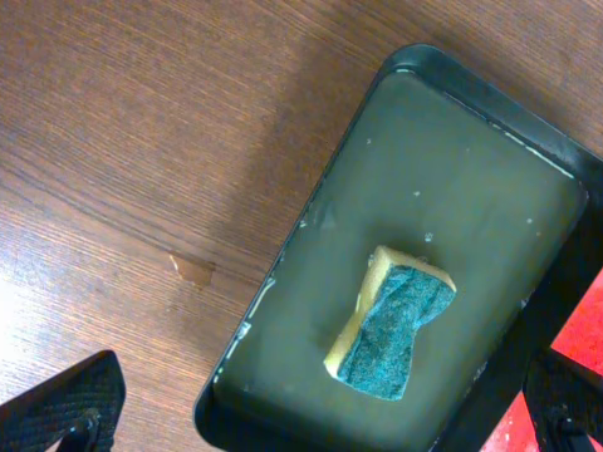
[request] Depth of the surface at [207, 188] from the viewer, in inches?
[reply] Approximately 10.5 inches.
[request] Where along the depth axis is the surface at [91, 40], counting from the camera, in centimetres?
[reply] Approximately 24.6 centimetres.
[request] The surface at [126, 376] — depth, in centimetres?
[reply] Approximately 28.7 centimetres.
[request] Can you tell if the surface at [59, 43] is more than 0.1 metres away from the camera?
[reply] Yep.
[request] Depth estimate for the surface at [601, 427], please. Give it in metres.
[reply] Approximately 0.067 metres.
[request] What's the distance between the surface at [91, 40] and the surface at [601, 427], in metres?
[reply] Approximately 0.289 metres.
